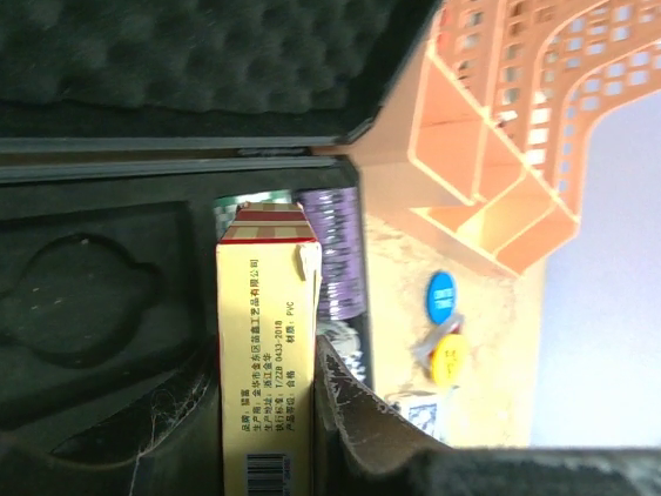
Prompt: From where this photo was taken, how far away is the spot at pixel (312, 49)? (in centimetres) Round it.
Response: 24 centimetres

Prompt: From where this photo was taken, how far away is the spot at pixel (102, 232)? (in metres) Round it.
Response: 0.19 metres

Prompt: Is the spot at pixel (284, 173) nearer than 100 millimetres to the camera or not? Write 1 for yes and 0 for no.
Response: 0

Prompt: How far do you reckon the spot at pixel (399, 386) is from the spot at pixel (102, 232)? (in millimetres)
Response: 319 millimetres

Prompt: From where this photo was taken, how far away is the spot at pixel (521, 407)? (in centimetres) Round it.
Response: 69 centimetres

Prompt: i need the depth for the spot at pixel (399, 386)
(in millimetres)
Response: 442 millimetres

